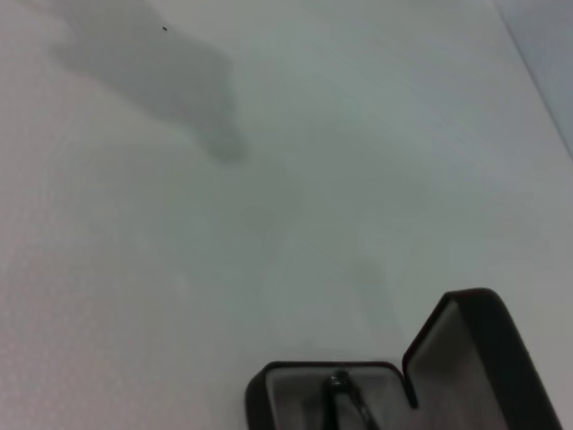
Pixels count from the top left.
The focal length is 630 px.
Prompt: How far back from the spot at (105, 219) is the spot at (552, 355) along the optical axis? Measure in metres.
Response: 0.100 meters

Prompt: Less than 0.37 meters between the lens and the spot at (31, 200)? True or false?
Response: True

Prompt: Please compare the spot at (138, 345) and the spot at (556, 395) and say which is nearer to the camera.
Response: The spot at (138, 345)

Prompt: From this vantage point, how far off is the spot at (313, 272)? Measure in metres.
Response: 0.289 meters

